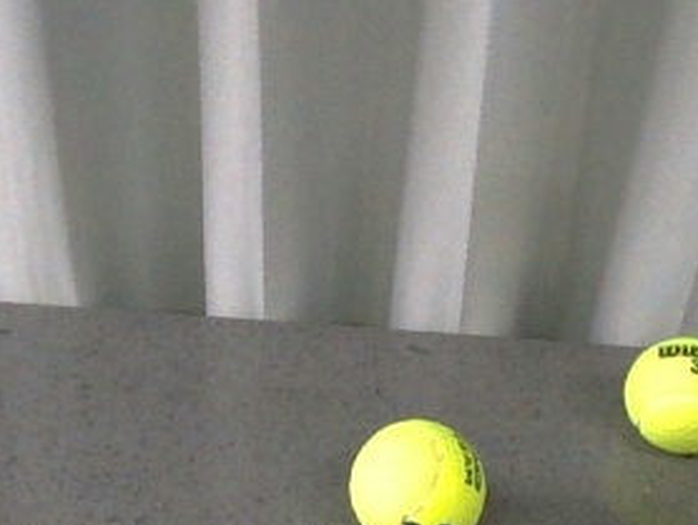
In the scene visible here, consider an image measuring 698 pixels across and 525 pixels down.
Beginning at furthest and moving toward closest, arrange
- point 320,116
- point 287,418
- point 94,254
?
point 94,254, point 320,116, point 287,418

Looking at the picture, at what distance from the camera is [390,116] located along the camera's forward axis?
64.8cm

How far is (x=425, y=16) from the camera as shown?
61.5 centimetres

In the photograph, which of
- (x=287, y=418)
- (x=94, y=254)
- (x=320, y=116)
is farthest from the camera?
(x=94, y=254)

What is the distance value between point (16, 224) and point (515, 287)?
0.34m

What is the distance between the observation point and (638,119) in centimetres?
64.8

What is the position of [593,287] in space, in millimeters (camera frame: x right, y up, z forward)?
(171, -19, 709)

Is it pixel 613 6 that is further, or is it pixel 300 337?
pixel 300 337

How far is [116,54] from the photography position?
0.64 meters

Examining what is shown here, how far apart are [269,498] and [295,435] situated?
2.37 inches

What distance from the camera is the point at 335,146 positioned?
660mm

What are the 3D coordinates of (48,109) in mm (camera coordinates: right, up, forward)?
(-189, 96, 637)

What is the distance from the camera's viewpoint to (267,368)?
65.1 cm

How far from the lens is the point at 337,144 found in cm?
66.1

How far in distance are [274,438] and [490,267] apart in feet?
0.65

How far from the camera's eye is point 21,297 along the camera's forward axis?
0.71 metres

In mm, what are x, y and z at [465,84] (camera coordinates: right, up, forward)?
(70, 107, 621)

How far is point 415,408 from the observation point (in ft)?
2.04

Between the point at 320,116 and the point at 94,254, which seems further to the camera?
the point at 94,254

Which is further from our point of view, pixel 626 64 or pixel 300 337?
pixel 300 337

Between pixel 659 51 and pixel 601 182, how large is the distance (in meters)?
0.09

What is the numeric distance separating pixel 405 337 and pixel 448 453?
229mm

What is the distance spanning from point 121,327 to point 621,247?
345mm
